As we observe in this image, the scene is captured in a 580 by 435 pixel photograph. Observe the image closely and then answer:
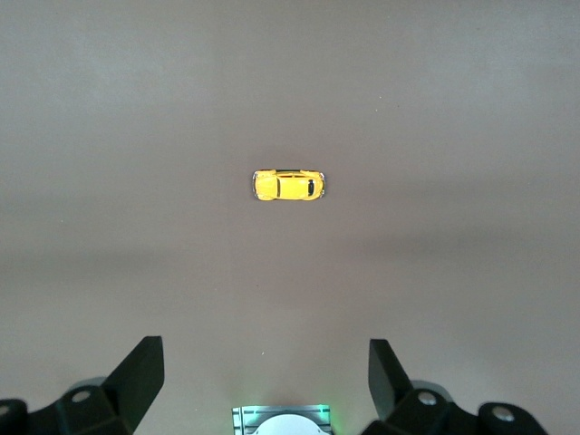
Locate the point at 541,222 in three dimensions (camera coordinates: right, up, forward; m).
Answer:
(0.423, -0.006, 0.589)

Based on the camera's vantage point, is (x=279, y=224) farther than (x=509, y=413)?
Yes

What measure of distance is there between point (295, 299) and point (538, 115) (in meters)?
0.49

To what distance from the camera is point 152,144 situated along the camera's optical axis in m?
0.55

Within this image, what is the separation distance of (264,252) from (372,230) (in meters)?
0.19

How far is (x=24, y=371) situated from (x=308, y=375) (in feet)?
1.79

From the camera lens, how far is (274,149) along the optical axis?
553mm

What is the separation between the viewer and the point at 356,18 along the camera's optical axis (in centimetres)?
49.9

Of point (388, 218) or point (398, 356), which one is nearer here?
point (388, 218)

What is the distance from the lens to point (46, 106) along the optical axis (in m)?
0.53

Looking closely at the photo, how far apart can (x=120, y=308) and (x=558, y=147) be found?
0.79 metres

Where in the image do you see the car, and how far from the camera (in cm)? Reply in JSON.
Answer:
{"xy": [288, 186], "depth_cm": 53.1}

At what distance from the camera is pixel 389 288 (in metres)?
0.62

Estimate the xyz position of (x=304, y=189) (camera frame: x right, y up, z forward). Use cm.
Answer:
(1.8, 4.4, 53.2)

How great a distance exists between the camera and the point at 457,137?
21.55 inches

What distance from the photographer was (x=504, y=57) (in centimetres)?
51.4

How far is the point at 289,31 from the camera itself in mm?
503

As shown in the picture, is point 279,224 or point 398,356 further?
point 398,356
